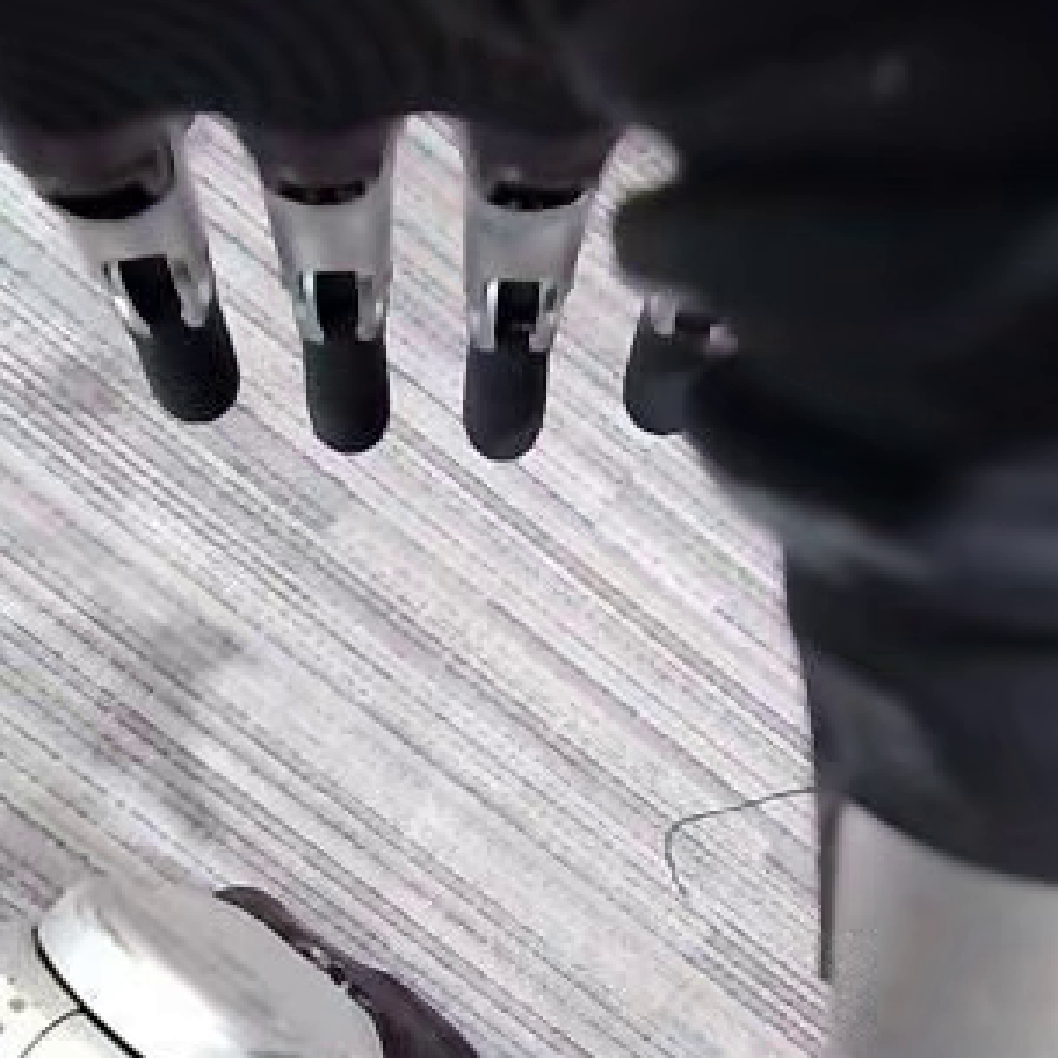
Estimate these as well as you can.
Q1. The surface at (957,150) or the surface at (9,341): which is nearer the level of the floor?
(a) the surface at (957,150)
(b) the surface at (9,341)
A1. b

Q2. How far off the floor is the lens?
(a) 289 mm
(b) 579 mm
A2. b

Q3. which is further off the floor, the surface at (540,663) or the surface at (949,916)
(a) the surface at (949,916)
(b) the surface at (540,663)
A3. a

